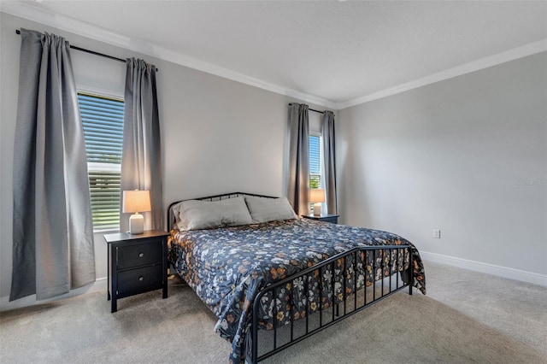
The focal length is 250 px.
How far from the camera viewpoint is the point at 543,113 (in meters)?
2.98

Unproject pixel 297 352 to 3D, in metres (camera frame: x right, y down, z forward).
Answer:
(0.17, 1.21, 1.80)

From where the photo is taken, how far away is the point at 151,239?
8.38 feet

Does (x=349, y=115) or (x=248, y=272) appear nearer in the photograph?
(x=248, y=272)

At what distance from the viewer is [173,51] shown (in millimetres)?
3186

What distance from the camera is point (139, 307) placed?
7.97 ft

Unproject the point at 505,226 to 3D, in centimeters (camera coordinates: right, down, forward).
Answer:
(295, 57, 324)

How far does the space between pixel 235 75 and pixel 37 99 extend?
2289 millimetres

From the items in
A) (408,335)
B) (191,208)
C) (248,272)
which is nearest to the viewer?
(248,272)

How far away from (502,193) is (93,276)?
4.93 meters

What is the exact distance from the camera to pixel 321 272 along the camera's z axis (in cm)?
184

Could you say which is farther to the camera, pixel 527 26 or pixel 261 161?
pixel 261 161

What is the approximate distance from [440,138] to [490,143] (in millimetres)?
594

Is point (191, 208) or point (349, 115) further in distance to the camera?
point (349, 115)

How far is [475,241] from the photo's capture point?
3473 mm

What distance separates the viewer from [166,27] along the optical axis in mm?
2703

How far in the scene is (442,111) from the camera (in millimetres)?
3797

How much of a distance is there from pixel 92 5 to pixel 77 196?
183 centimetres

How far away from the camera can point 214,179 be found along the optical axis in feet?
11.7

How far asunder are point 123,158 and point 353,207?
156 inches

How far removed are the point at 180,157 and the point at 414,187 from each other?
360 cm

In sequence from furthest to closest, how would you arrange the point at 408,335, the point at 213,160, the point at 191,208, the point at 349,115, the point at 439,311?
the point at 349,115
the point at 213,160
the point at 191,208
the point at 439,311
the point at 408,335

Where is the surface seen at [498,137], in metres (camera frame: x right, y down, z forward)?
(2.91, -0.58, 3.29)
